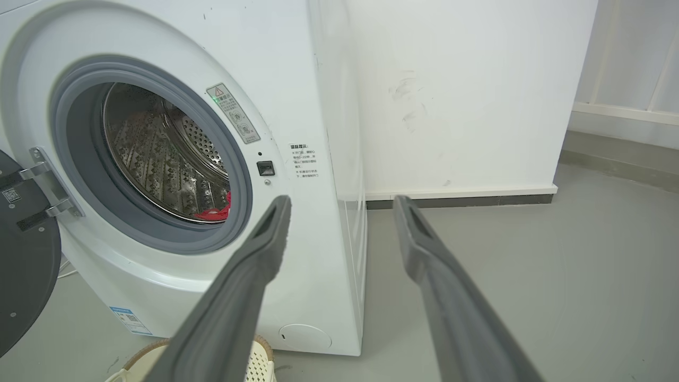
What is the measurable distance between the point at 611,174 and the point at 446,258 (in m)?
1.524

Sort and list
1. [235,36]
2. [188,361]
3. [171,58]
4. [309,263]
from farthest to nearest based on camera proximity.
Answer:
[309,263] → [171,58] → [235,36] → [188,361]

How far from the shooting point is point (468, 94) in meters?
0.835

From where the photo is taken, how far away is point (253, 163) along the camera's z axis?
1.230 ft

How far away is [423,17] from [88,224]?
3.171 feet

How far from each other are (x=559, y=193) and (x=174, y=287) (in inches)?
52.10

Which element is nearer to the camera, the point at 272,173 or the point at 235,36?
the point at 235,36

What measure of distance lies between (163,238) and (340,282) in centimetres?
34.8

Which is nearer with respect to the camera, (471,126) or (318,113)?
(318,113)

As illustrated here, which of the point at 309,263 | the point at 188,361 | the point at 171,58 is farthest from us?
the point at 309,263

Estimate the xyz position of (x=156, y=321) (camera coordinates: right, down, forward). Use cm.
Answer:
(-43.4, 32.2, 61.5)

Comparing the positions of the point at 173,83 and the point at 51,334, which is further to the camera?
the point at 51,334

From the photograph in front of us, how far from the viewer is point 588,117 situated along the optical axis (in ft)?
3.995

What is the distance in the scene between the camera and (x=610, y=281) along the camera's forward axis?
0.656 meters

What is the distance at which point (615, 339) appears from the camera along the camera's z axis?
536 millimetres

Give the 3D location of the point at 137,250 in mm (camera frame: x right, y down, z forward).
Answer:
(-401, 126, 516)

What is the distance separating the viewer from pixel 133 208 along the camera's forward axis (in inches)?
20.53

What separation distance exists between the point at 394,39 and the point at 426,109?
0.784 ft

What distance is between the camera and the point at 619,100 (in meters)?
1.112

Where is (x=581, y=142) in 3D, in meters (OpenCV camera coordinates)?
(1.193, -0.221, 1.232)

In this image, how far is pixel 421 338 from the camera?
606 millimetres

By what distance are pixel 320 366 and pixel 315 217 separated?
41.5 centimetres

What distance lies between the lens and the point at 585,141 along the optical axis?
1.226 m
